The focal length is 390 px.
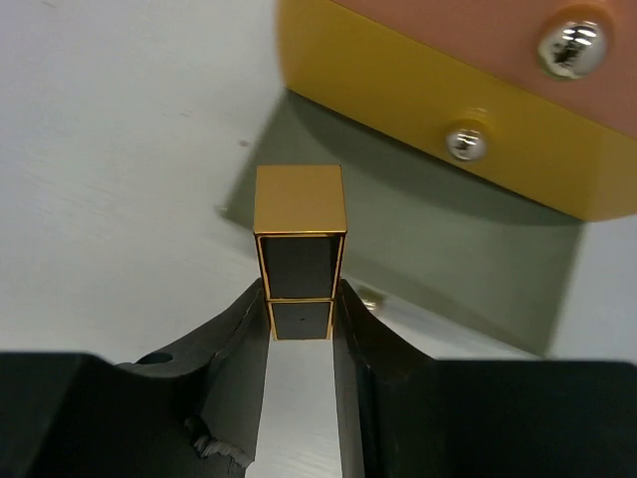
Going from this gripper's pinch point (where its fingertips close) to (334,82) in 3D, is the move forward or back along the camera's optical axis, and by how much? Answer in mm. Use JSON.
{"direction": "forward", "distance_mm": 63}

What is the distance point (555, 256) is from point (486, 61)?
0.156 metres

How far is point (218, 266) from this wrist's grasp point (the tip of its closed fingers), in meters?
0.177

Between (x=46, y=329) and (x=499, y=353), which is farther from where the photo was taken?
(x=499, y=353)

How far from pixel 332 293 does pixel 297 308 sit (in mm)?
16

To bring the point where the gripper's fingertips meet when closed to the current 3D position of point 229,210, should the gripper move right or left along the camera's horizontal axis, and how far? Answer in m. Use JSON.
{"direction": "left", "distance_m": 0.046}

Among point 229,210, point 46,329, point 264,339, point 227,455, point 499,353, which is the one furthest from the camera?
point 499,353

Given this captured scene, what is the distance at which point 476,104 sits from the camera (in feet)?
0.596

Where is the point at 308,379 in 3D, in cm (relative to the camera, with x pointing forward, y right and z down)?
(30.3, -0.8, 10.5)

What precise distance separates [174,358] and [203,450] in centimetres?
1.7

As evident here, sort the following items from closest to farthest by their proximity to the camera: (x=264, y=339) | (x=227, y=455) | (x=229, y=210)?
1. (x=227, y=455)
2. (x=264, y=339)
3. (x=229, y=210)

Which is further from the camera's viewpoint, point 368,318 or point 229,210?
point 229,210

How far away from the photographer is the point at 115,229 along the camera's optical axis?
1.006 ft

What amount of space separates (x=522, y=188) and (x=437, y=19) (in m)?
0.129

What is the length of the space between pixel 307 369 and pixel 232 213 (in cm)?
14.4

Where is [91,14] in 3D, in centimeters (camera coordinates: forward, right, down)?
(33.3, -19.7, -19.9)

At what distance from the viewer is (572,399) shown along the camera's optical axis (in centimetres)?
3.2

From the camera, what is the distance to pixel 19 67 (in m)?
0.319

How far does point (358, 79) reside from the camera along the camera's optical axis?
201mm

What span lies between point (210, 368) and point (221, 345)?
0.054 ft

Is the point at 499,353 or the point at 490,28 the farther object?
the point at 499,353

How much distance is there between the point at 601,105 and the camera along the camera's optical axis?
0.153m

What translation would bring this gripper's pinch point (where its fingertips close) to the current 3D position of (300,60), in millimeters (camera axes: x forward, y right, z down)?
(58, -4, -115)

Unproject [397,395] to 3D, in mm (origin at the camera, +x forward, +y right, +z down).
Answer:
(43, 9, 17)

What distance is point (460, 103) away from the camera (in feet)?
0.610

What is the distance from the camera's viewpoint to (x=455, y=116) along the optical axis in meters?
0.196

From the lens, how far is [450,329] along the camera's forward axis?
1.054 ft
